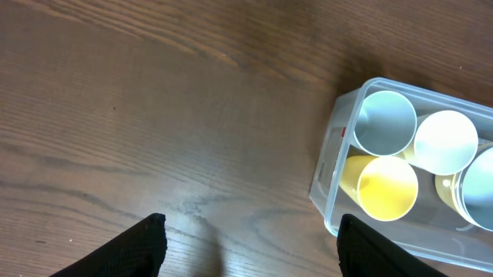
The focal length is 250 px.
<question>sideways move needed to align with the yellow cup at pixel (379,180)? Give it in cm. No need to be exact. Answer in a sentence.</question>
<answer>For the fingers to line up with the yellow cup at pixel (379,180), the hand should shift 17 centimetres right.</answer>
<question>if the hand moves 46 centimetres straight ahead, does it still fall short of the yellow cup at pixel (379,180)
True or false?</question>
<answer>false</answer>
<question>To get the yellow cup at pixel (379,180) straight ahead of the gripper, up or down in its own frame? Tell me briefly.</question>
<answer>Move the gripper down.</answer>
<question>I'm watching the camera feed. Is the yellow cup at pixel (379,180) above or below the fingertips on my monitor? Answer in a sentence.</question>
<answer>The yellow cup at pixel (379,180) appears above the fingertips in the picture.</answer>
